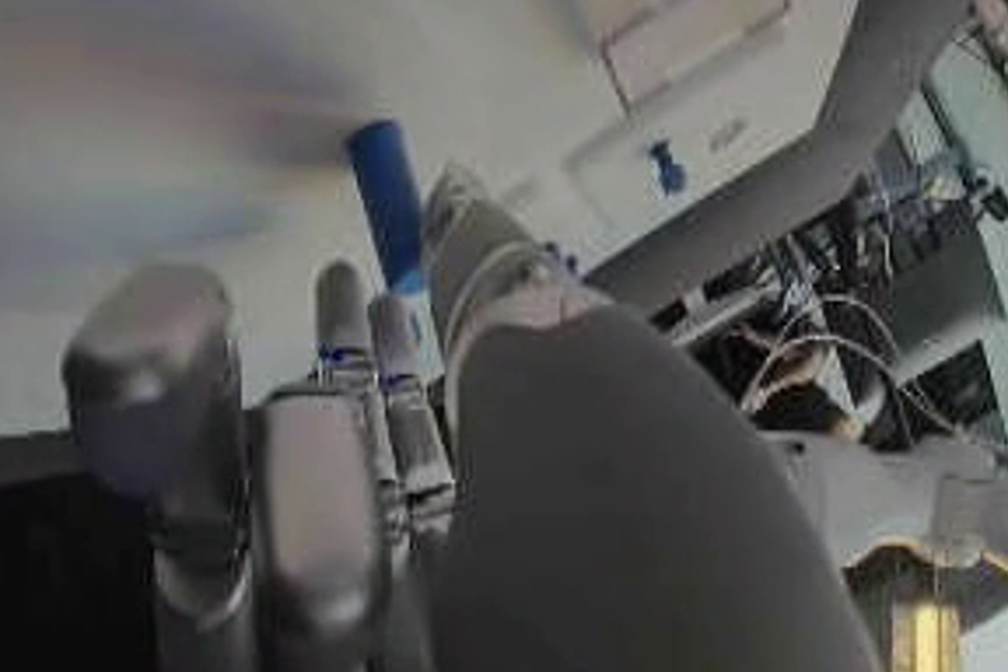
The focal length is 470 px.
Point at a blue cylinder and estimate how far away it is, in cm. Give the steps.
Pixel: (390, 190)
Opposite edges: (371, 125), (414, 287)
Size in the image = √((414 - 371)² + (287 - 125)²) = 168 px
Real size ≈ 4.1 cm
Distance from the camera = focal length · real size / size in the image = 470 · 4.1 / 168 = 11.5 cm
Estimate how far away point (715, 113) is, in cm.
20.7
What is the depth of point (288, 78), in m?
0.098
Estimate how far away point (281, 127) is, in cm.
10.9
